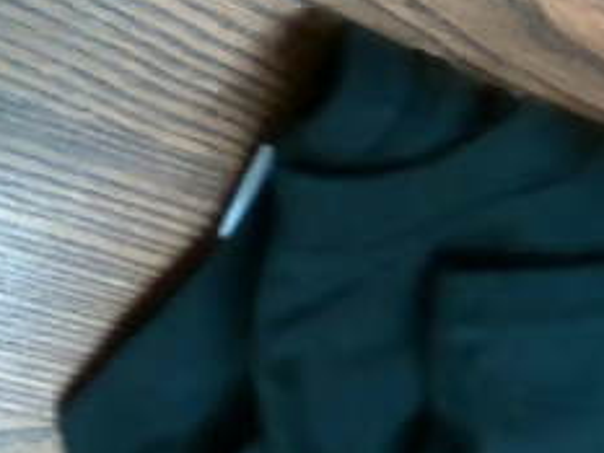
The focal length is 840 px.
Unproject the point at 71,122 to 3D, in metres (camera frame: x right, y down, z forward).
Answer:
(-0.052, -0.023, 0.183)

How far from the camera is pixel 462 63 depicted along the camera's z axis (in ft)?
0.696

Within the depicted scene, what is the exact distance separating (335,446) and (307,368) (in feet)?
0.100

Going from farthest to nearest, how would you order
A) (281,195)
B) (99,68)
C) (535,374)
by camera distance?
(535,374)
(281,195)
(99,68)

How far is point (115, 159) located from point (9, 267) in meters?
0.038

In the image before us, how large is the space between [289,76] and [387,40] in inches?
0.95

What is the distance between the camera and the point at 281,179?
0.206 meters

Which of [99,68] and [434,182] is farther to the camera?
[434,182]

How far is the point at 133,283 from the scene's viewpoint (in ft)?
0.698

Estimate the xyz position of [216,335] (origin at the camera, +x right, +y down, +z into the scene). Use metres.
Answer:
(-0.023, 0.029, 0.226)

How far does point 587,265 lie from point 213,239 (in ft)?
0.357

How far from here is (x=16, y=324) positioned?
8.14 inches

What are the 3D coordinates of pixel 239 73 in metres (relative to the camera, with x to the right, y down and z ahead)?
(-0.015, -0.035, 0.192)

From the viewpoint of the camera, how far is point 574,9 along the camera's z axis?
0.707 ft

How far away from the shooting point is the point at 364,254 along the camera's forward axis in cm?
22.8

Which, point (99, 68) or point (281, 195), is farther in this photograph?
point (281, 195)

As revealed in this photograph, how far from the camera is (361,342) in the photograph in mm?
241

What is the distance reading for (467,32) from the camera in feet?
0.683

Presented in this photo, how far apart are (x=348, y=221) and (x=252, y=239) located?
2.4 centimetres

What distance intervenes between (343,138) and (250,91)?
2.6 centimetres

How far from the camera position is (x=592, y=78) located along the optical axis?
22.9cm

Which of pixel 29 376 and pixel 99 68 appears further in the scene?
pixel 29 376

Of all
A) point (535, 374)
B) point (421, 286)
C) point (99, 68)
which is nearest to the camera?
point (99, 68)
